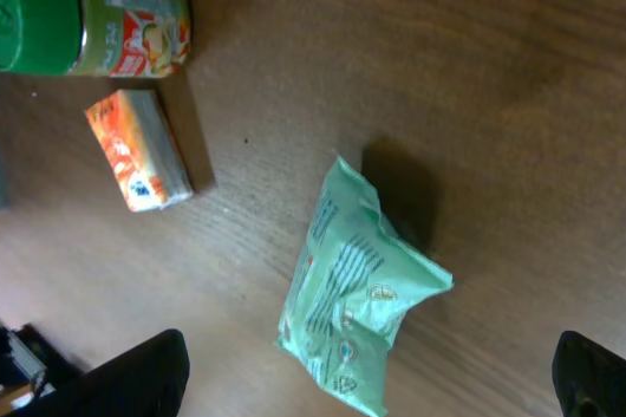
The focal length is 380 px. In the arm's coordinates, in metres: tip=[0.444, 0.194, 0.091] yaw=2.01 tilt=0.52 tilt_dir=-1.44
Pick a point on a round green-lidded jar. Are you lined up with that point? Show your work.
Round green-lidded jar: at (58, 37)
Spot straight below the gripper: (444, 263)
Offset right in the picture: about -0.173 m
Offset up in the picture: about 0.087 m
Picture right, in the arm's axes = (cos(yaw), sin(yaw)) = (cos(2.01), sin(2.01)) = (-0.425, 0.905)
Picture up, in the arm's axes = (-sin(yaw), cos(yaw)) = (-0.905, -0.425)
Move = offset right * picture right + offset up * picture up = -0.173 * (-0.425, 0.905) + 0.087 * (-0.905, -0.425) = (-0.005, -0.194) m
Target = tip + move = (0.444, 0.194) + (-0.005, -0.194) = (0.439, 0.000) m
Length of the move = sqrt((-0.005)^2 + (-0.194)^2) = 0.194 m
Lined up (within 0.02 m)? 0.194 >= 0.02, so no
